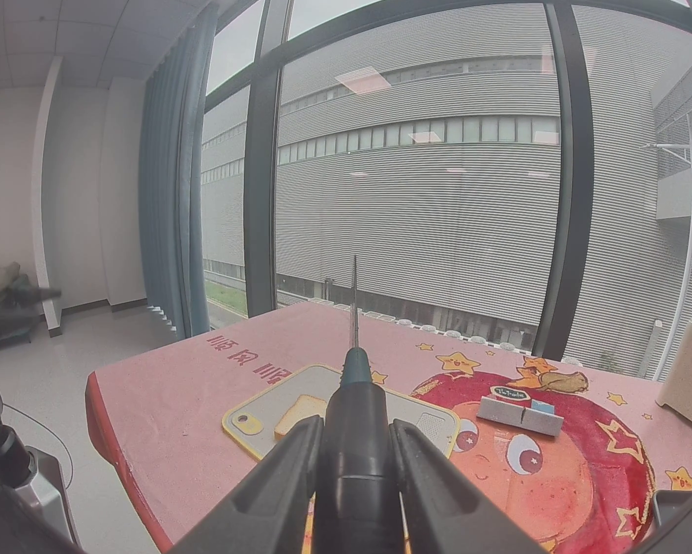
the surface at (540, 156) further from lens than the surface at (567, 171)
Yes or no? Yes
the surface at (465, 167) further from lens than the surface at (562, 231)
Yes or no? Yes
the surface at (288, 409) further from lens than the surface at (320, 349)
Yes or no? No
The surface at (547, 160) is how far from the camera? About 682 mm
